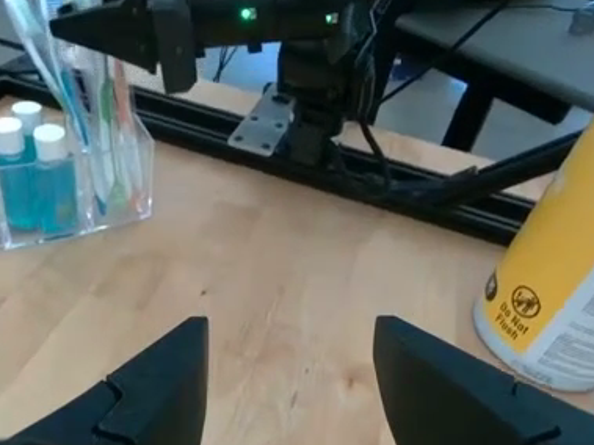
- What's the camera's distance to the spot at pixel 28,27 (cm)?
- 36.7 cm
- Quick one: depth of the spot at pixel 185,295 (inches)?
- 15.4 in
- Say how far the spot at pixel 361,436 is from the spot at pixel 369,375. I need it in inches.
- 2.0 in
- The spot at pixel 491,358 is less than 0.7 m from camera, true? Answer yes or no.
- yes
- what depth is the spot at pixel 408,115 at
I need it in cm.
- 205.7 cm
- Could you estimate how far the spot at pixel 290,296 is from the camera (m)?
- 0.415 m
